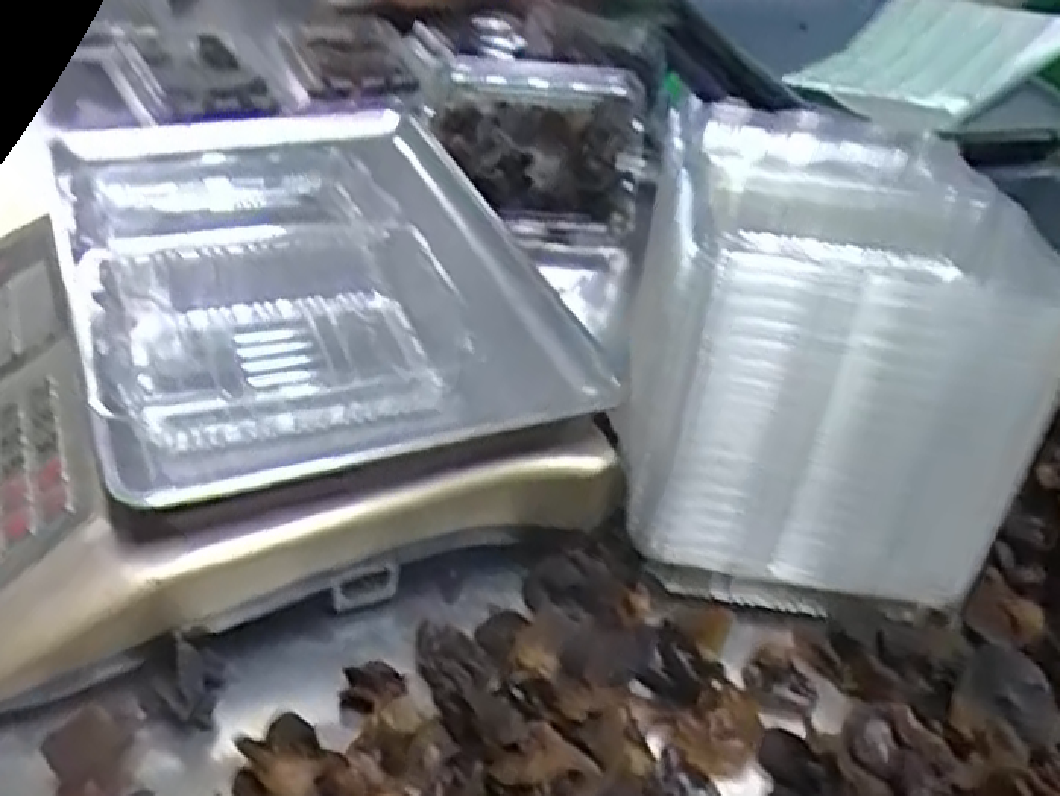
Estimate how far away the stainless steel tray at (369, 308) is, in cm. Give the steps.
Opposite edges: (97, 446), (598, 344)
True span ≈ 29.8 cm
Apparent span = √((598 - 97)² + (446 - 344)²) = 511 px
Focal length ≈ 990 px
Depth = focal length × true span / apparent span = 990 × 29.8 / 511 = 57.7 cm
